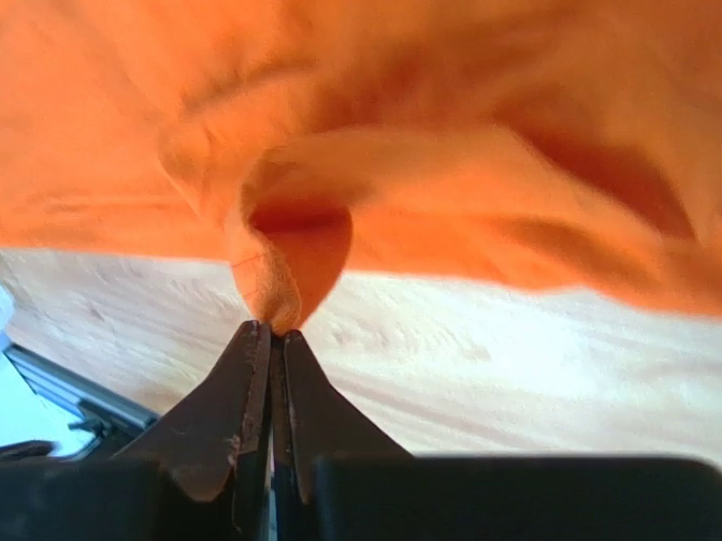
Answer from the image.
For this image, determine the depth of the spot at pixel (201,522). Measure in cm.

4.4

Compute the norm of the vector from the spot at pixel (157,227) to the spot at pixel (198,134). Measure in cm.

12.0

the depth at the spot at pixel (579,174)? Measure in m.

0.156

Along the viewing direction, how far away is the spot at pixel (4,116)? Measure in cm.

36.7

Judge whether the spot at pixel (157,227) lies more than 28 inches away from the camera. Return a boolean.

false

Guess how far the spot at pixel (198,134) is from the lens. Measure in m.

0.227

